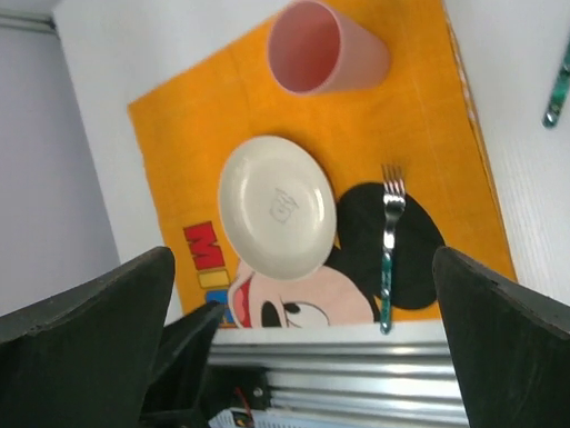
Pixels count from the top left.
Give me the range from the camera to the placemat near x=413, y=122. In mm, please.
482 mm
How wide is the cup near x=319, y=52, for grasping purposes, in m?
0.081 m
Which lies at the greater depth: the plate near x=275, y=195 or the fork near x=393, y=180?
the plate
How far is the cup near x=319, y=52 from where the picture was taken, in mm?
467 mm
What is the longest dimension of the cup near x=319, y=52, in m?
0.121 m
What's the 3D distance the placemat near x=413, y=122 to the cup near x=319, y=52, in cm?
12.8 cm
